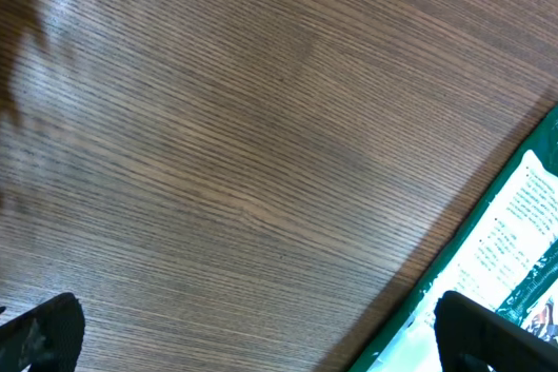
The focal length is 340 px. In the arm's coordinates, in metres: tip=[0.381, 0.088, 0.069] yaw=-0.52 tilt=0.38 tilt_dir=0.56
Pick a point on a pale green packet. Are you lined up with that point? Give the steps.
Pale green packet: at (497, 257)
Going straight down, the gripper lands at: (230, 236)
Offset right in the picture ≈ 0.166 m
Offset up in the picture ≈ -0.022 m
Picture right, in the arm's axes = (cos(yaw), sin(yaw)) = (cos(-0.52), sin(-0.52)) = (0.868, -0.497)
Picture up, in the arm's axes = (-sin(yaw), cos(yaw)) = (0.497, 0.868)
Move = offset right × picture right + offset up × picture up = 0.166 × (0.868, -0.497) + (-0.022) × (0.497, 0.868) = (0.133, -0.102) m
Goal = tip + move = (0.381, 0.088) + (0.133, -0.102) = (0.514, -0.014) m
Distance to move = √(0.133² + (-0.102)²) = 0.168 m
Lined up (within 0.02 m)? 0.168 ≥ 0.02, so no
